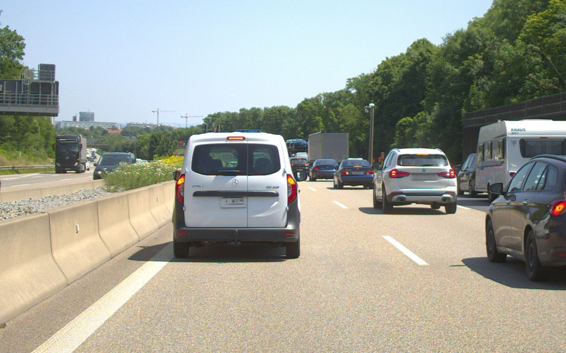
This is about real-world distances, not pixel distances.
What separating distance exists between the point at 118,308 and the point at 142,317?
2.30 ft

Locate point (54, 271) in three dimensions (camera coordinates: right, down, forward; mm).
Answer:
(-2382, 980, 12816)

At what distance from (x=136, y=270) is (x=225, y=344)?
5.87 metres

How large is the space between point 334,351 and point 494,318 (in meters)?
2.25

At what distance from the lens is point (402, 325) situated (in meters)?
10.5

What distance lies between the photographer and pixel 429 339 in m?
9.65

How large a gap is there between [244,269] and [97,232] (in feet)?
7.16

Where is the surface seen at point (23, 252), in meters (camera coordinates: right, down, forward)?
(-2.49, 0.73, 11.79)

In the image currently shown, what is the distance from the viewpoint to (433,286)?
44.1 feet

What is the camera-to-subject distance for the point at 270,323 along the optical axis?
420 inches

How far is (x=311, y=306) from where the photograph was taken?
38.9 feet

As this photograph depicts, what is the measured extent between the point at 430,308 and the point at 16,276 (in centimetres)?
388

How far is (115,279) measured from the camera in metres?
14.1

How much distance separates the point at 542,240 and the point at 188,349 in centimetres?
629

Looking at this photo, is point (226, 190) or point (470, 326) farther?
point (226, 190)

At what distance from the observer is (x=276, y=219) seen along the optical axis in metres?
16.3

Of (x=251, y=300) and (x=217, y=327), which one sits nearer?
(x=217, y=327)

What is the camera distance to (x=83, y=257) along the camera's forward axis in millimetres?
14518

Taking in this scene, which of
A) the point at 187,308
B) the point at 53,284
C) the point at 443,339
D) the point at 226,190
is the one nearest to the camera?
the point at 443,339

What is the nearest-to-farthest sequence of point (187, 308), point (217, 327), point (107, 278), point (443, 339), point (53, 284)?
point (443, 339) → point (217, 327) → point (187, 308) → point (53, 284) → point (107, 278)

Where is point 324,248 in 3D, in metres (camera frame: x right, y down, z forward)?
(0.62, 1.08, 18.46)

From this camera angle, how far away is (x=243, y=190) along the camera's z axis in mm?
16167

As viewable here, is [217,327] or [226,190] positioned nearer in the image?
[217,327]
